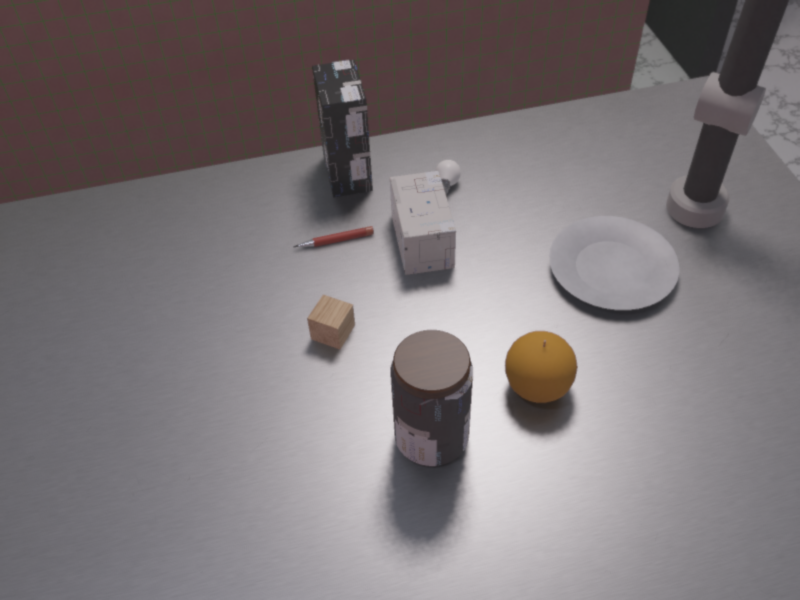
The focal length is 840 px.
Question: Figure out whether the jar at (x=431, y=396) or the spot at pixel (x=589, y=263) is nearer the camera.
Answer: jar at (x=431, y=396)

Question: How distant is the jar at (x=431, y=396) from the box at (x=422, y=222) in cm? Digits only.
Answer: 32.0

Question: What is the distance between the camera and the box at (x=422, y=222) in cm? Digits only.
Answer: 108.1

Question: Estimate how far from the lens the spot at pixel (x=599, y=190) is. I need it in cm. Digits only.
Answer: 121.4

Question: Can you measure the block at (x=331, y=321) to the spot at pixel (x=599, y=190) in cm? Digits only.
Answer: 46.1

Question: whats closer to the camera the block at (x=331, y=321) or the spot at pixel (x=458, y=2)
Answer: block at (x=331, y=321)

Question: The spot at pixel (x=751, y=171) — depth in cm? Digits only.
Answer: 123.1

